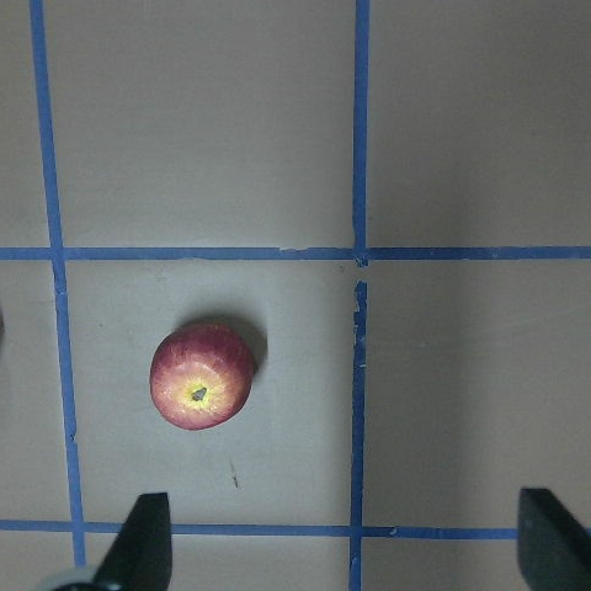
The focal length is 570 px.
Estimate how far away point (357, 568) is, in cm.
49.2
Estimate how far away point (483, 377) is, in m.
0.46
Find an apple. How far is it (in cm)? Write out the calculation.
Location: (203, 363)
Opposite edges: (203, 323), (203, 429)
Apparent size = 429 − 323 = 106 px
True size ≈ 7.6 cm
Distance = focal length × true size / apparent size = 570 × 7.6 / 106 = 40.9 cm
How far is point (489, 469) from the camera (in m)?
0.47
